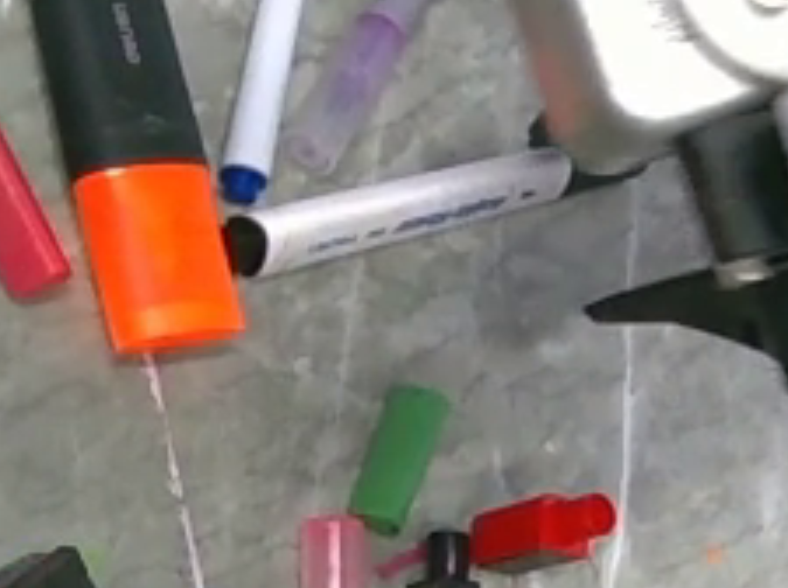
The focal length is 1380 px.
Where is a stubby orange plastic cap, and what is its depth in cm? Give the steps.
Pixel: (145, 215)
Edge pixels: (136, 165), (179, 349)
Size in the image = √((179 - 136)² + (349 - 165)²) = 189 px
Actual size ≈ 3.5 cm
Distance from the camera = focal length × actual size / size in the image = 1380 × 3.5 / 189 = 25.6 cm
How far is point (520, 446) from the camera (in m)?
0.32
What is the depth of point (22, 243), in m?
0.24
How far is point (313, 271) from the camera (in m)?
0.29
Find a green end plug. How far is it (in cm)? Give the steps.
Pixel: (411, 425)
Edge pixels: (374, 529), (423, 387)
Size in the image = √((423 - 374)² + (529 - 387)²) = 150 px
Actual size ≈ 3.2 cm
Distance from the camera = focal length × actual size / size in the image = 1380 × 3.2 / 150 = 29.4 cm
